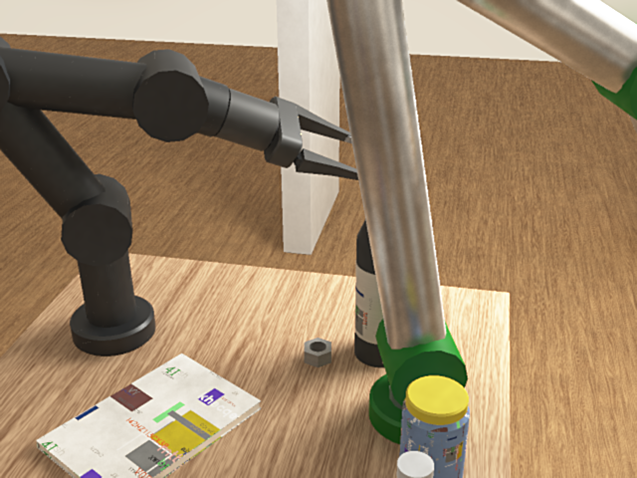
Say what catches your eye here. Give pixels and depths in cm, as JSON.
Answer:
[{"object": "nut", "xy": [318, 352], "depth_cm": 109.5}]

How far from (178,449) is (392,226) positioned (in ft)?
1.24

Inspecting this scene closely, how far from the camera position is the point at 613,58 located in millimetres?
813

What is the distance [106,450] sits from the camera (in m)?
0.94

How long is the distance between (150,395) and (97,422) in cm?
7.7

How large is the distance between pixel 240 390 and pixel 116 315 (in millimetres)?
223

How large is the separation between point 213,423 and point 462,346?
1.260ft

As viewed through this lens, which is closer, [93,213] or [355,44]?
[355,44]

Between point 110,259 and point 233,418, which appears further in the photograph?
point 110,259

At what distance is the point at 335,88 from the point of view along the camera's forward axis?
2979 millimetres

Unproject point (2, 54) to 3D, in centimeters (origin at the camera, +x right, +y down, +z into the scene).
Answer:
(-37.7, -22.0, 93.6)

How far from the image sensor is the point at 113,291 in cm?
110.0

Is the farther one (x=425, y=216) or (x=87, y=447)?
(x=87, y=447)

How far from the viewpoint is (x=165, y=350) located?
1134 millimetres

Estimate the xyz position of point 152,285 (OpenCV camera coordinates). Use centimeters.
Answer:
(-27.3, 7.6, 129.1)

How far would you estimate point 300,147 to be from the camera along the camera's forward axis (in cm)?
104.2

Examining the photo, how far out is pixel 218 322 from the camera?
119.6cm

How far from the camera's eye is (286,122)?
105.4 centimetres
